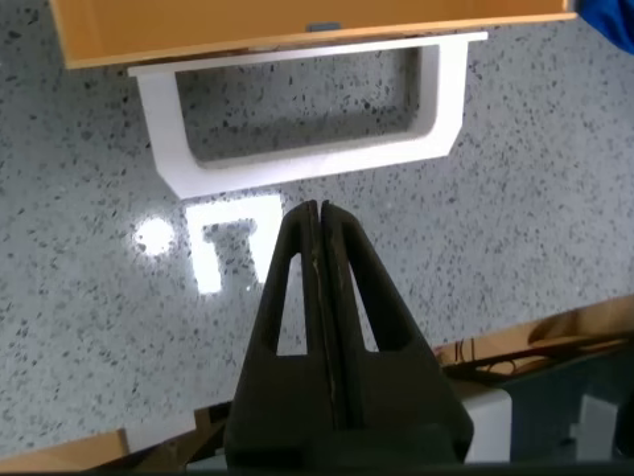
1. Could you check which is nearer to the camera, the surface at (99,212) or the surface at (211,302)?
The surface at (99,212).
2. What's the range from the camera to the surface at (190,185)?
18.0 centimetres.
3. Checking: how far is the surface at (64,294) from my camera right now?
20.8 centimetres.
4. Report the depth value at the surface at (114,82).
18.6 centimetres.
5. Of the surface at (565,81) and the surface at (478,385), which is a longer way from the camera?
The surface at (478,385).
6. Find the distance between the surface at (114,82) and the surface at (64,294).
10.9 centimetres.
